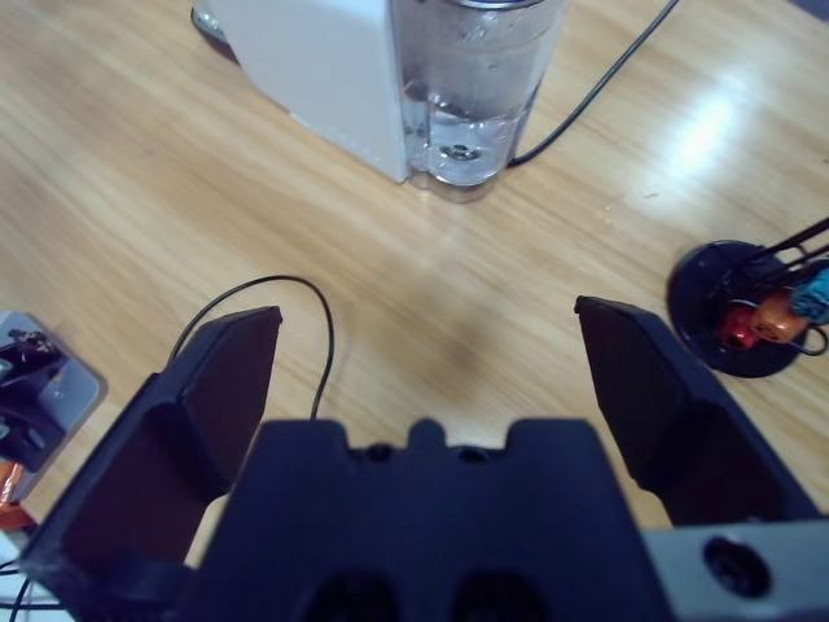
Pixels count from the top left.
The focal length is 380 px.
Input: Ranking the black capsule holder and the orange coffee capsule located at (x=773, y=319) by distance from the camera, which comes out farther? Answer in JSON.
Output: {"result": "black capsule holder"}
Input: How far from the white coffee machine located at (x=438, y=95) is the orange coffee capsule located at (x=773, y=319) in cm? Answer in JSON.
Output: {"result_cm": 24.4}
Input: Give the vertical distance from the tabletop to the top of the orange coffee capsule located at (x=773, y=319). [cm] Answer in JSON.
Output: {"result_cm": 7.4}
